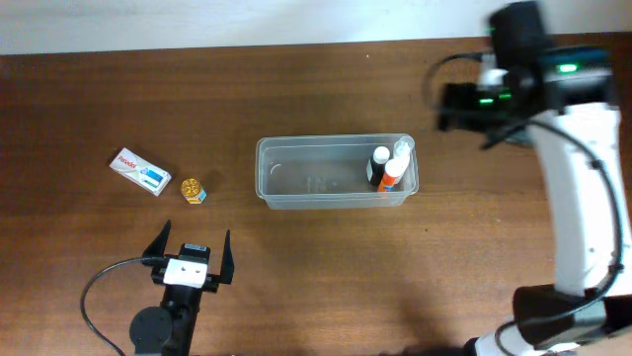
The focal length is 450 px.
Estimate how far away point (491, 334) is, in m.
0.642
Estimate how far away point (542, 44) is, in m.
0.495
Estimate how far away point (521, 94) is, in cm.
45.5
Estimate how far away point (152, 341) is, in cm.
58.7
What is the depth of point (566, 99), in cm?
42.7
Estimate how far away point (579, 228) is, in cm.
42.1
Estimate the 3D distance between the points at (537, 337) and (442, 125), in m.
0.301
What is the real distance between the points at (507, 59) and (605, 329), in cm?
30.9
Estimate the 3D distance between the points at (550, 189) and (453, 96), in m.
0.220
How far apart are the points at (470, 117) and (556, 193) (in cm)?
19.2
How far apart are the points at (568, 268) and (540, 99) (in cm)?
16.6
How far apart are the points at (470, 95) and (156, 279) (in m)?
0.541
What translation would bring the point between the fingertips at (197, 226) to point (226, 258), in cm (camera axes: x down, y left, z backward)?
4.6, -5.7, 4.0
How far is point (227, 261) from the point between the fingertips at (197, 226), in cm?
8.9
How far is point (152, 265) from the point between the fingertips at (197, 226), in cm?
9.6
